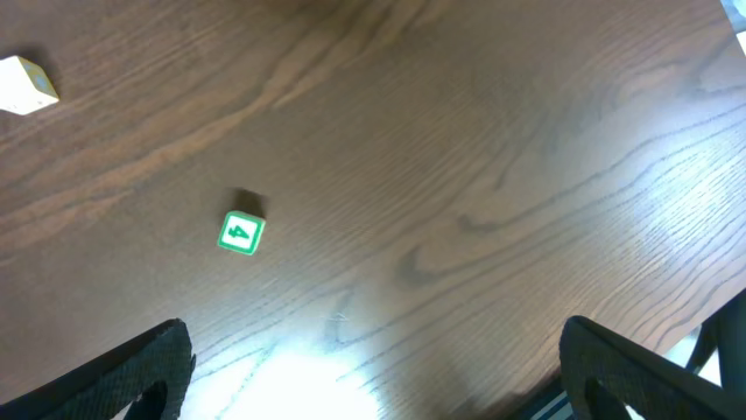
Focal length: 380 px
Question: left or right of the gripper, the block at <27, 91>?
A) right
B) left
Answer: B) left

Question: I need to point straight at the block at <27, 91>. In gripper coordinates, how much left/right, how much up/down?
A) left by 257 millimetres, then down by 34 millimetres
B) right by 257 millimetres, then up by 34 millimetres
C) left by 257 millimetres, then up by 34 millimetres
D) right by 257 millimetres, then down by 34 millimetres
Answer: C) left by 257 millimetres, then up by 34 millimetres

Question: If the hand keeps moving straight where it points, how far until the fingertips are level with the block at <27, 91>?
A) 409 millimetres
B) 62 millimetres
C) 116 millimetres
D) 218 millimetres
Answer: D) 218 millimetres

